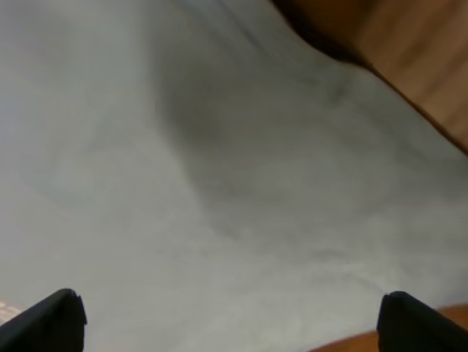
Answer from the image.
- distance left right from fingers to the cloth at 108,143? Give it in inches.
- Left: 1.8 in.
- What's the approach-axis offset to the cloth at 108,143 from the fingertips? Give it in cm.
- 6.8 cm.
